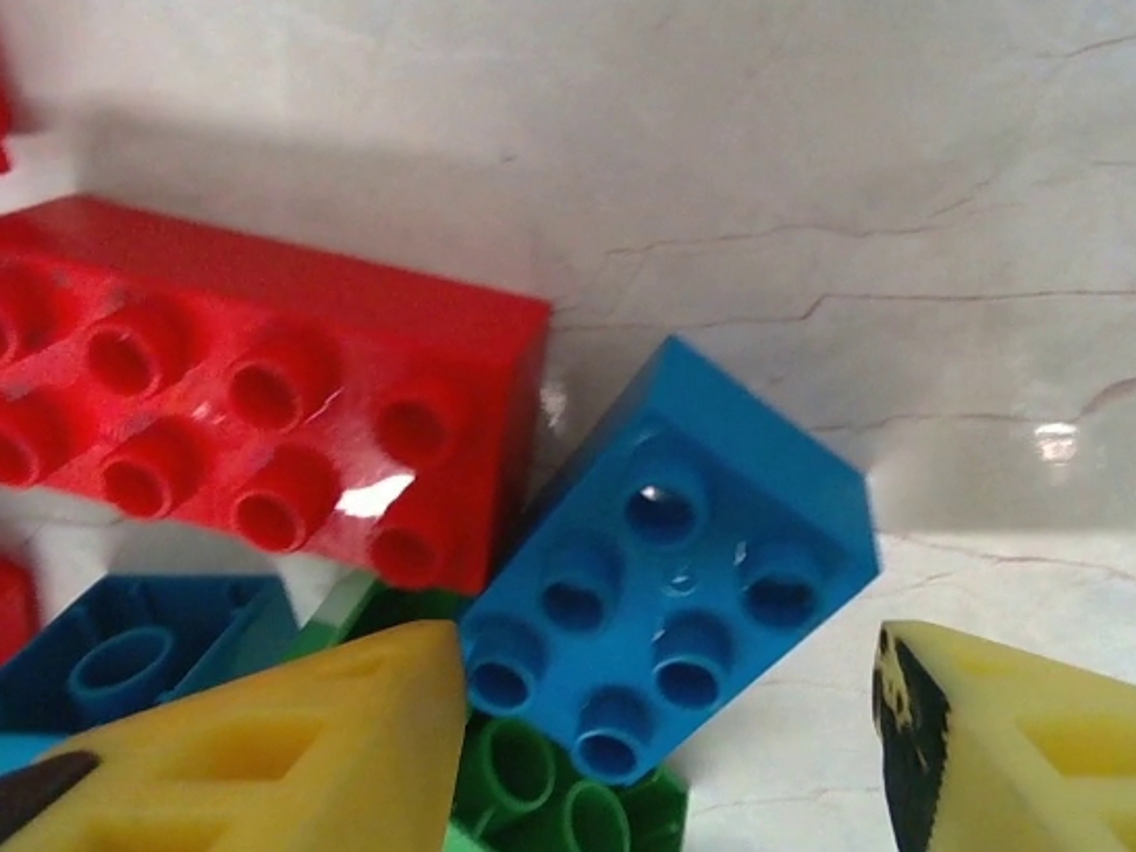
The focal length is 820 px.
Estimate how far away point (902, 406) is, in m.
0.10
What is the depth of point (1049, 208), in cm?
8.8
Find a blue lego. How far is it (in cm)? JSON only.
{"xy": [702, 530], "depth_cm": 8.5}
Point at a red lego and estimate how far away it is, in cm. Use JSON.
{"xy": [283, 395], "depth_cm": 8.5}
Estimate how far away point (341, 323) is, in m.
0.08
